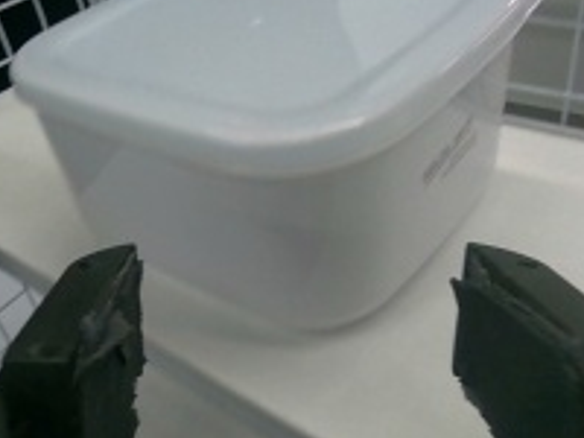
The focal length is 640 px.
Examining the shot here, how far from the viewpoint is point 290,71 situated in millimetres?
157

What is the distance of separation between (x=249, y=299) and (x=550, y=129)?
132mm

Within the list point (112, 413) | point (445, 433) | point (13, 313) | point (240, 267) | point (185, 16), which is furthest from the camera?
point (13, 313)

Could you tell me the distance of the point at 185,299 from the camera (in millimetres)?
182

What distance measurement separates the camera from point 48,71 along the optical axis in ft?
0.568

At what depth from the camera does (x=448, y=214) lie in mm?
181

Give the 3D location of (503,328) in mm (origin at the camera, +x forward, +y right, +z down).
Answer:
(84, 27, 14)

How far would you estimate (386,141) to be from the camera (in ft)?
0.439

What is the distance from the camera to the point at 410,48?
155mm

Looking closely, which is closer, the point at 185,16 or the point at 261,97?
the point at 261,97

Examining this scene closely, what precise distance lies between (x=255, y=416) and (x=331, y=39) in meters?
0.098

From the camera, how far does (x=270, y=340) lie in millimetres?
167

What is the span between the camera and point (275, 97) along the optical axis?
0.147 meters

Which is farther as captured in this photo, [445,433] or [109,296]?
[445,433]

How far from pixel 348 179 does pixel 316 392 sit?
0.053 meters

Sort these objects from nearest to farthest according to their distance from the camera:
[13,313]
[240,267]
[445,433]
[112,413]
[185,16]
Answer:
[112,413]
[445,433]
[240,267]
[185,16]
[13,313]

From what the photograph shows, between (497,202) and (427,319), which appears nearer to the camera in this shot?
(427,319)

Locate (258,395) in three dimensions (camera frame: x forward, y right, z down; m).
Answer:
(0.154, -0.008, 0.043)

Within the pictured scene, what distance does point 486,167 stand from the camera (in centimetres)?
19.9

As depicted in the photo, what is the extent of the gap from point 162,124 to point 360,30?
0.198 feet

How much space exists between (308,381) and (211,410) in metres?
0.237

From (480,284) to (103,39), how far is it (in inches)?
5.57

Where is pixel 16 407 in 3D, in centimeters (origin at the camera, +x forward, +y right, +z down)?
(6.8, -3.1, 2.1)
